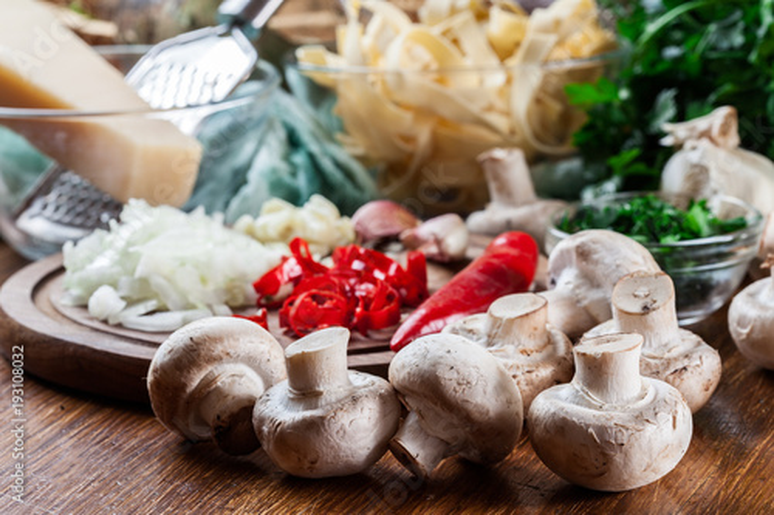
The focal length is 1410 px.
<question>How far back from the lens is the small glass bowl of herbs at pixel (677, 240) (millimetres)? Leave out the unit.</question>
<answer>643</answer>
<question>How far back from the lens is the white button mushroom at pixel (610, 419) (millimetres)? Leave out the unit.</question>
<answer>505</answer>
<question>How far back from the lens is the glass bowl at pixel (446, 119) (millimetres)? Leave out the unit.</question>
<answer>800</answer>
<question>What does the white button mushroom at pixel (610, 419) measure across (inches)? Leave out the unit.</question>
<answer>2.2</answer>
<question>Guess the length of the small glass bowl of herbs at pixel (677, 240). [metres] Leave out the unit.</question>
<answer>0.092</answer>
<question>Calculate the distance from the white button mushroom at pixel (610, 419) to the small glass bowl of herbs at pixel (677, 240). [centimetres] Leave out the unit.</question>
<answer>16.2</answer>
